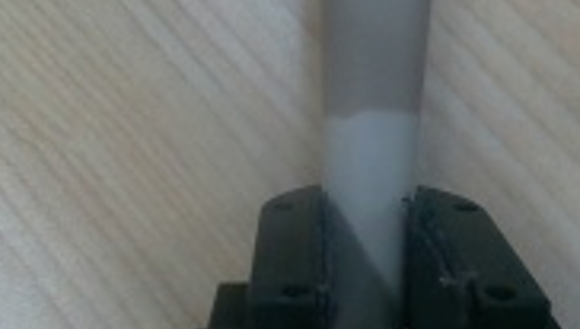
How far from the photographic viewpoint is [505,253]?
0.266ft

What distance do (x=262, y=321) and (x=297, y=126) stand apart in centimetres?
5.6

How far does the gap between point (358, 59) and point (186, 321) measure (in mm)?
51

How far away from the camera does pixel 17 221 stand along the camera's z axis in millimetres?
116

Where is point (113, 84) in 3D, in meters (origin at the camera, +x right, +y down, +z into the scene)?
(-0.031, -0.014, 0.124)

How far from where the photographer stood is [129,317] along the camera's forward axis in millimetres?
112

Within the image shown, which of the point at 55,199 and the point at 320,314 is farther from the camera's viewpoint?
the point at 55,199

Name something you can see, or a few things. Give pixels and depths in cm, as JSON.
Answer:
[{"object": "spatula", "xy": [374, 39], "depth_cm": 9.5}]

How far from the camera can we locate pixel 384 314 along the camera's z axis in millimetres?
93

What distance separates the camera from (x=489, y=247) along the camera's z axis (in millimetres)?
83

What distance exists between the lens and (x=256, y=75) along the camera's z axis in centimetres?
12.6

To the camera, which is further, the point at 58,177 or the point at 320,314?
the point at 58,177

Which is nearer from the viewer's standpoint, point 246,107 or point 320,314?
point 320,314

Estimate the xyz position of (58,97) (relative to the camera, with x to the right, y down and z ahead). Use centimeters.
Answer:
(-4.0, -1.2, 12.2)

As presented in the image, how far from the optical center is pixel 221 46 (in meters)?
0.127

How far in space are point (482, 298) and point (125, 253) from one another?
0.064m

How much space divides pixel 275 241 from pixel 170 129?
0.044 meters

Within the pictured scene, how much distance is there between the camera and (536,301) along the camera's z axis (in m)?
0.072
